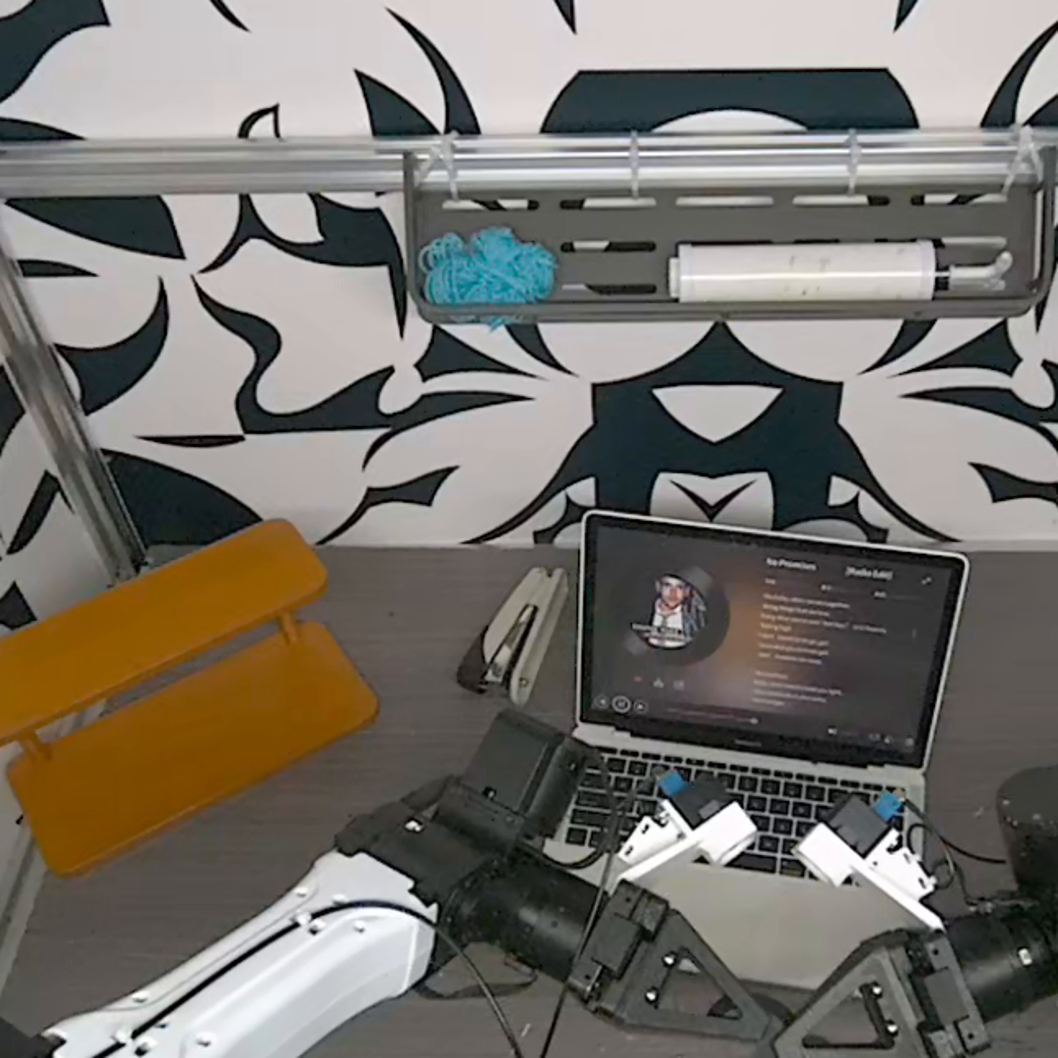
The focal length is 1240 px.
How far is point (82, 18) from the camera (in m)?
0.875
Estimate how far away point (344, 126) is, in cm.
93.1
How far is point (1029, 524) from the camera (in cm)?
123.9
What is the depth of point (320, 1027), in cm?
53.5
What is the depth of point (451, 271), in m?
0.920
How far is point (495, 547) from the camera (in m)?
1.254
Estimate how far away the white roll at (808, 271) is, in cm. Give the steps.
Edge pixels: (669, 271), (947, 271)
True span ≈ 20.4 cm
Span in pixels = 947 - 669 = 278 px
Depth = focal length · true span / span in pixels = 1240 · 20.4 / 278 = 91.0 cm
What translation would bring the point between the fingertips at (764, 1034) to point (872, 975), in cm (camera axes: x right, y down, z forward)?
5.6, -3.5, -1.2
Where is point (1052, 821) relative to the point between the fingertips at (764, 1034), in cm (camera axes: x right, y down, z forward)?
14.2, -12.0, -4.1
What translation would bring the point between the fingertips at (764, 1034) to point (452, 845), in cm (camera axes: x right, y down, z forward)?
-16.2, -10.7, -3.6
